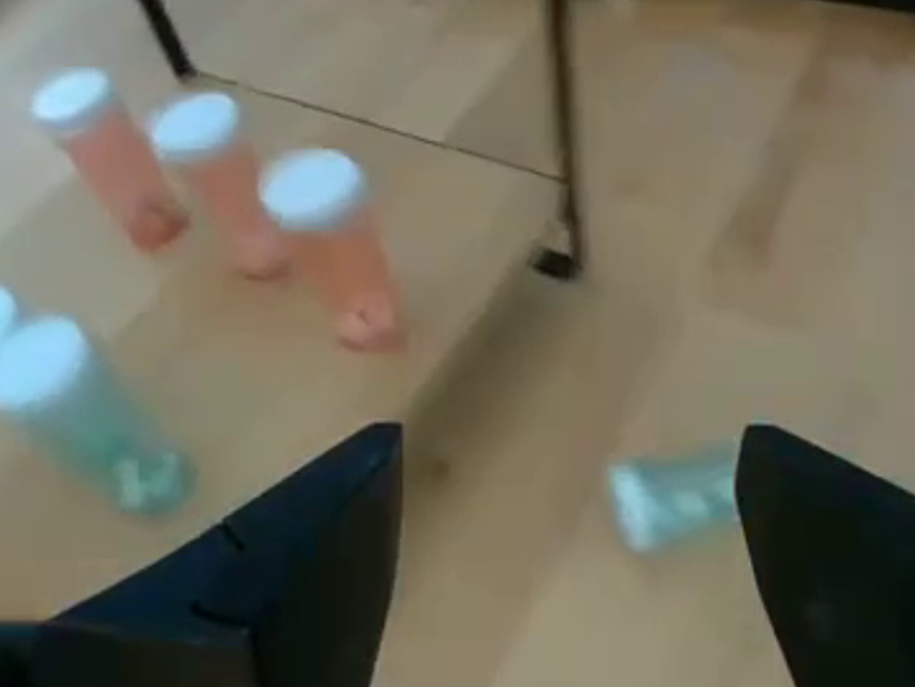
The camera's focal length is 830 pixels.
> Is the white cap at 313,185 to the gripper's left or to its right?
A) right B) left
B
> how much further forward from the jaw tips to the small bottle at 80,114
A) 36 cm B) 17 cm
B
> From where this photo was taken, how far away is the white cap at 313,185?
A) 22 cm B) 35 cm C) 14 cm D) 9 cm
A
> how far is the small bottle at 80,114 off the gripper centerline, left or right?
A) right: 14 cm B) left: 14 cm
B
